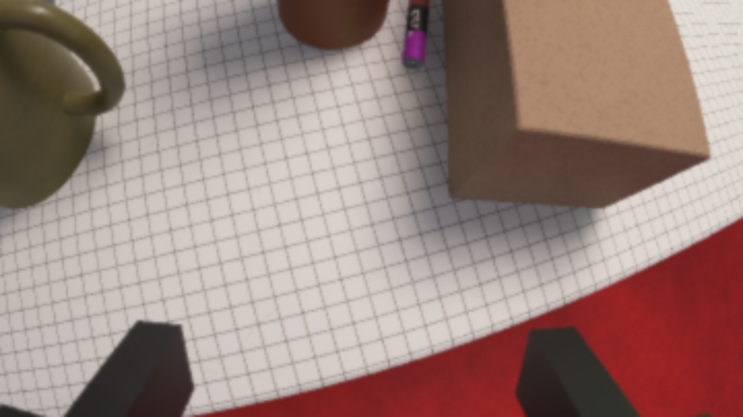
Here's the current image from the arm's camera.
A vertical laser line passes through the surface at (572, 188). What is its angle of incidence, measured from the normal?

about 90°

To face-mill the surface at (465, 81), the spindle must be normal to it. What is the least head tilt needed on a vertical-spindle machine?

about 90°

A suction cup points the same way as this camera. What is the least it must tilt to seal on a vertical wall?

about 75°

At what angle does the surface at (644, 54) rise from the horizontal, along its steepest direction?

about 0°

